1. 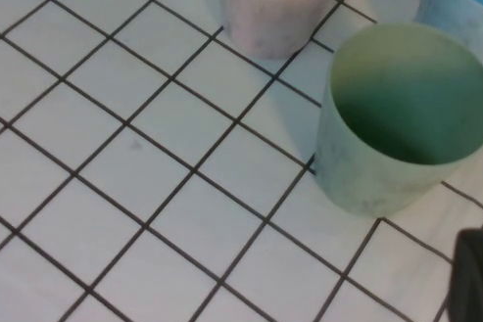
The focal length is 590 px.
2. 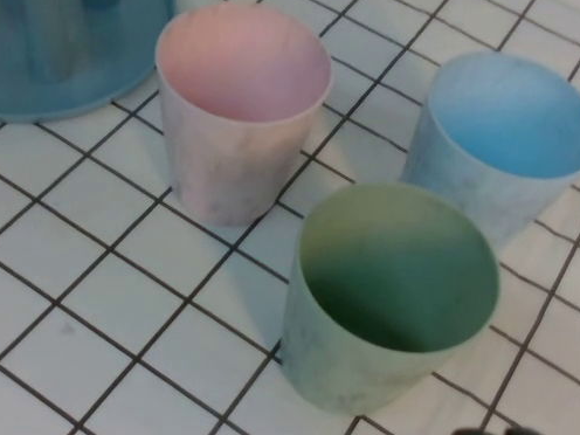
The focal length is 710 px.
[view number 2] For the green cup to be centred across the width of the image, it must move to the left.
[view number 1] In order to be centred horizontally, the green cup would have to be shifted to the left.
